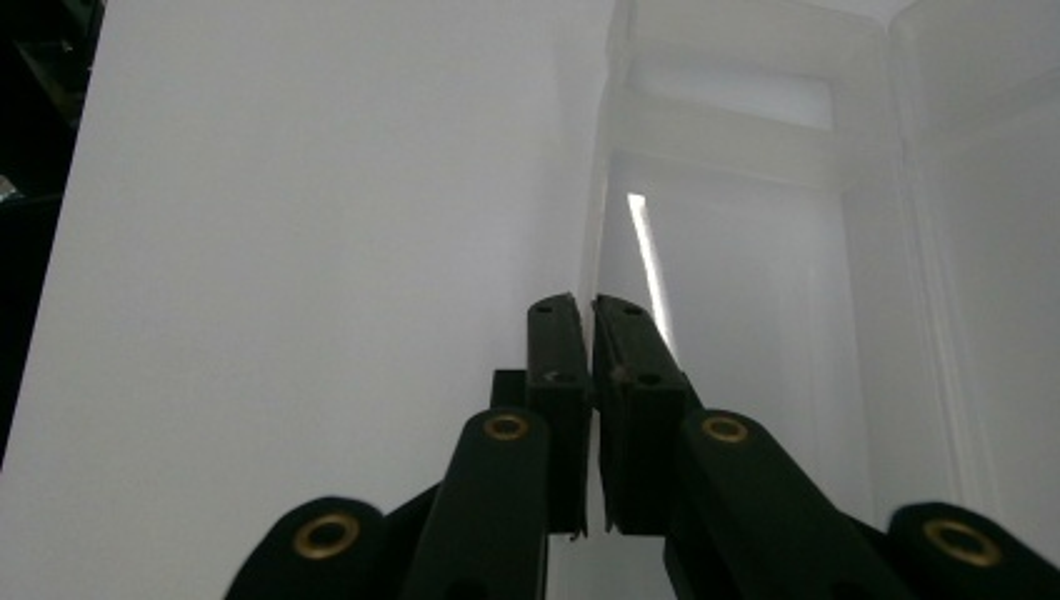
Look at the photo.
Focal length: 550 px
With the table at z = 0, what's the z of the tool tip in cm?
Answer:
2
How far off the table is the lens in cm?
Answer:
12
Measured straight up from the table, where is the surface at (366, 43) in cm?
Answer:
0
